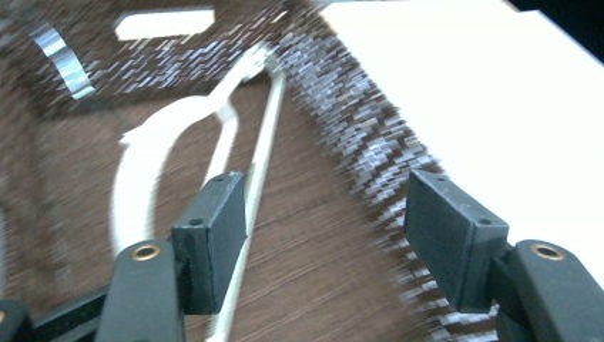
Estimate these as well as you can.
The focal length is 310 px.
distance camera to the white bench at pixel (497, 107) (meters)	0.46
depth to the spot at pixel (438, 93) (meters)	0.44
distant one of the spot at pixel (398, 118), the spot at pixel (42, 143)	spot at pixel (42, 143)
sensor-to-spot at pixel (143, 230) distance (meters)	0.25
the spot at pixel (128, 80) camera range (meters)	0.31
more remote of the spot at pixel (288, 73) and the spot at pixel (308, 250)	spot at pixel (288, 73)
